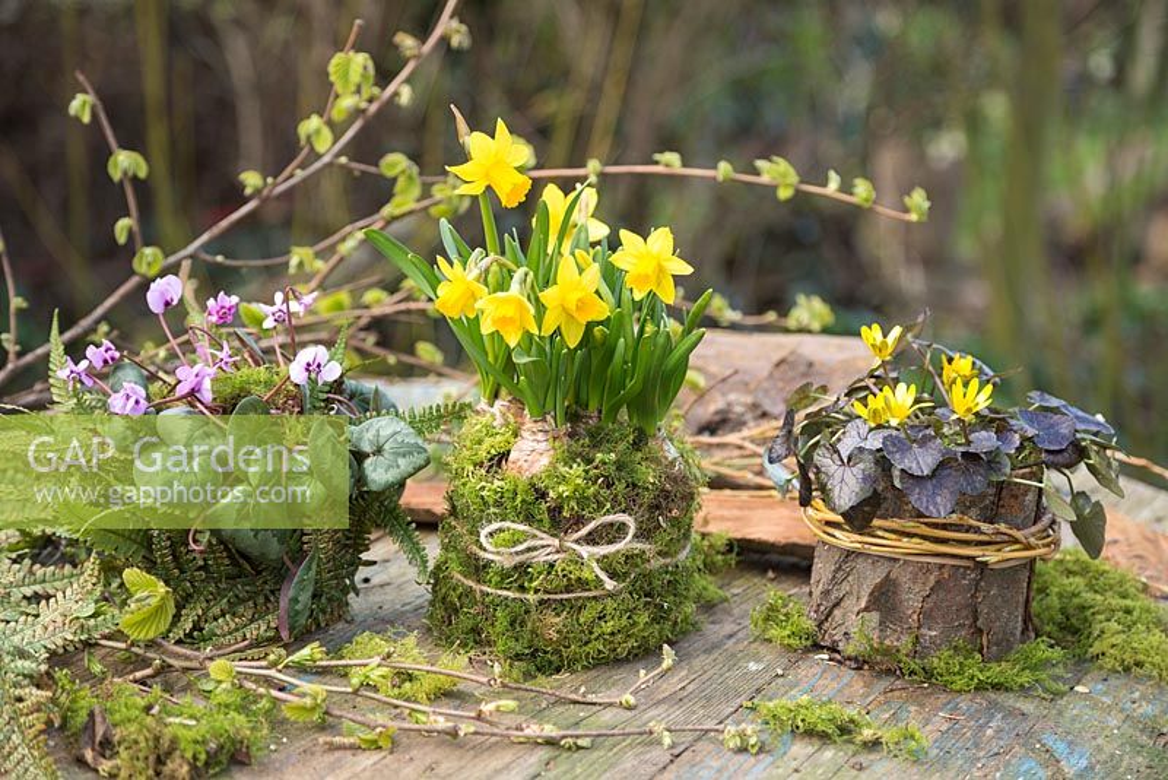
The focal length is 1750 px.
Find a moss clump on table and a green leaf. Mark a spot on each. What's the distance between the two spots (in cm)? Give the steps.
Moss clump on table: at (561, 511), depth: about 97.0 cm
Green leaf: at (389, 452), depth: about 96.6 cm
Gap in the image plane: about 10.1 cm
Depth gap = 97.0 - 96.6 = 0.4 cm
Distance = sqrt(gap in the image plane^2 + depth gap^2) = sqrt(10.1^2 + 0.4^2) = 10.1 cm
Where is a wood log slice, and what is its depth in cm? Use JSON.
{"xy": [927, 587], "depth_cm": 97.0}
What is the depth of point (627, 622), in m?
0.984
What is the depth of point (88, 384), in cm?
98.8
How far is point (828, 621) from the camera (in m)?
1.006
